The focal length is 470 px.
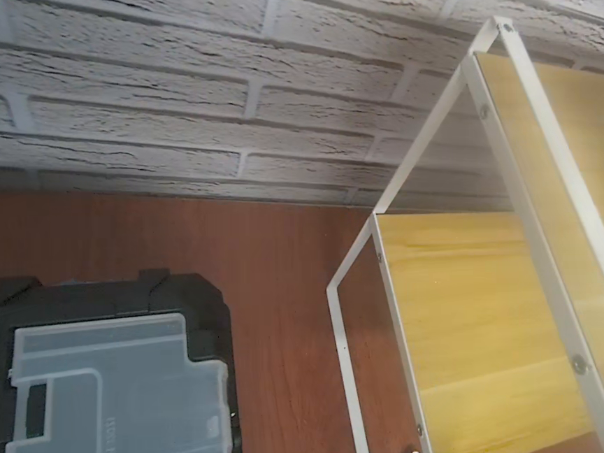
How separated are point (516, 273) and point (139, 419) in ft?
0.988

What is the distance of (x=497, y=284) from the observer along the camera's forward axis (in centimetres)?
38.3

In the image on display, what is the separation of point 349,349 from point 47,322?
0.289 m

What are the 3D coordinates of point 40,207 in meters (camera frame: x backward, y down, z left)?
(-0.519, -0.018, 0.234)

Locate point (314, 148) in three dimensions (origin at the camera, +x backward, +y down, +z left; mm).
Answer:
(-513, -78, -18)

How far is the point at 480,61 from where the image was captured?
0.242 metres

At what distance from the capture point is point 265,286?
520 mm

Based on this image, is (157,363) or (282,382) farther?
(282,382)

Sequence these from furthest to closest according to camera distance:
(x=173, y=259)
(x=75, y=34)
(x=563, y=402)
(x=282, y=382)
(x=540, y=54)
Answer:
(x=173, y=259) → (x=282, y=382) → (x=540, y=54) → (x=75, y=34) → (x=563, y=402)

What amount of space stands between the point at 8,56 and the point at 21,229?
0.530 ft

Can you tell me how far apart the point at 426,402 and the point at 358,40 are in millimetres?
277

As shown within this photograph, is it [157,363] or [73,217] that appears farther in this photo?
[73,217]

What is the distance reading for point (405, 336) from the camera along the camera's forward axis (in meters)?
0.347

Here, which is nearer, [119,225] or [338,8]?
[338,8]

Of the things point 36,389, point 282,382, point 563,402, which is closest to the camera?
point 36,389

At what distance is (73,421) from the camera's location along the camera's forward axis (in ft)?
0.910

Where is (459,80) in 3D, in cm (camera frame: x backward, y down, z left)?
(-26.1, -8.0, -9.3)

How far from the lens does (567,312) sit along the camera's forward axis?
0.185 metres

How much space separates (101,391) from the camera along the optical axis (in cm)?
28.5

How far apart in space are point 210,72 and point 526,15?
27.3cm

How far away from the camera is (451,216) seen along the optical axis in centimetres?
40.5

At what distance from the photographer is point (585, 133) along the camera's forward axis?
225mm

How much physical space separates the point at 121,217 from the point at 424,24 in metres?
0.344
